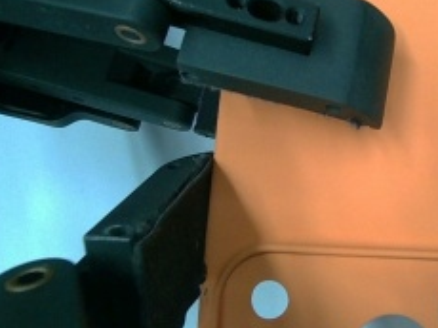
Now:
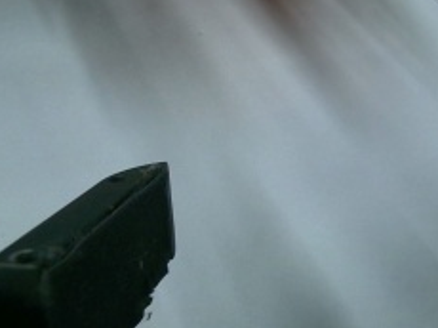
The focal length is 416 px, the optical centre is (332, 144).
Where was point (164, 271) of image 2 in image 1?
on the gripper
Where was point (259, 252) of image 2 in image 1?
out of view
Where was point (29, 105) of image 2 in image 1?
hidden
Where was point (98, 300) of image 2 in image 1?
on the gripper
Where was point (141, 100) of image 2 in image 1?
hidden
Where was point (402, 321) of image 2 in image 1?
out of view
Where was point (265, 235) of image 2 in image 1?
out of view
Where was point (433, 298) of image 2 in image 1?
out of view
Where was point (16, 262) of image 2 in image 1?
on the gripper
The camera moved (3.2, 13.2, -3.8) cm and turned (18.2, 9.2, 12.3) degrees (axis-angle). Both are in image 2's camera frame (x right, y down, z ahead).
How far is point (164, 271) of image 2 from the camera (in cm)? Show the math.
Same point in image 1: it moves with the camera, so can't triangulate
Depth ≈ 8.2 cm
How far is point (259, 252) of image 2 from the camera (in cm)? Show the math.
Same point in image 1: out of view, so can't triangulate
Depth ≈ 13.5 cm
